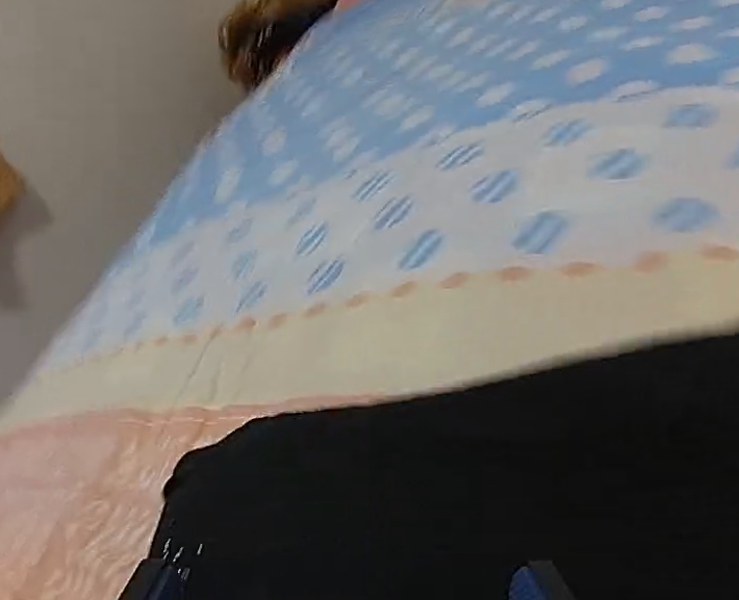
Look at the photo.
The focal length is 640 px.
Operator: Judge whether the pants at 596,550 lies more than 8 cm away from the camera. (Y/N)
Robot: Y
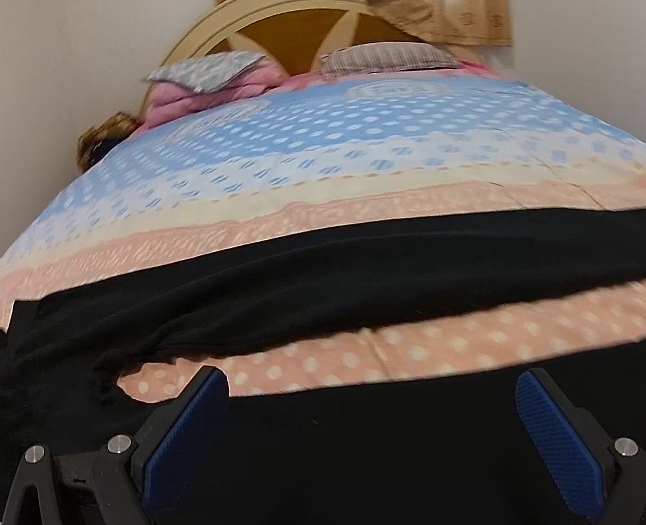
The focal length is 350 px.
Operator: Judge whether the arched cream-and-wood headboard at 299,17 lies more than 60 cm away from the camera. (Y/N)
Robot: Y
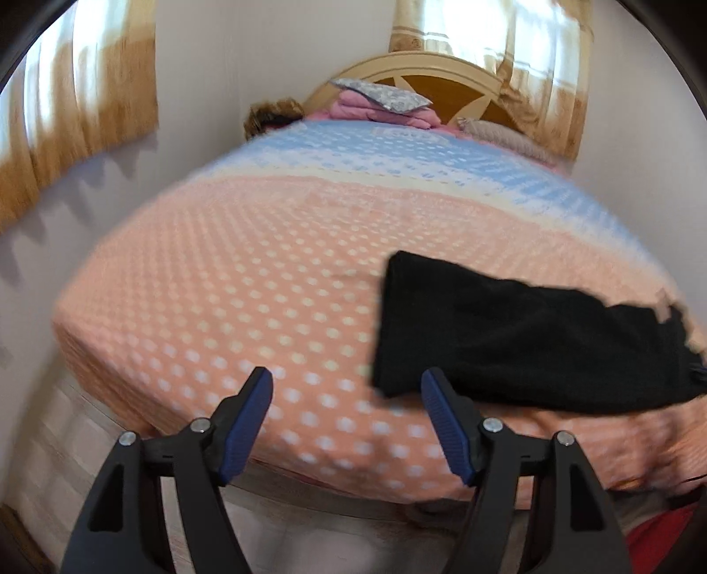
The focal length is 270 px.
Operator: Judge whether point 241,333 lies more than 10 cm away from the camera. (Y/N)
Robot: Y
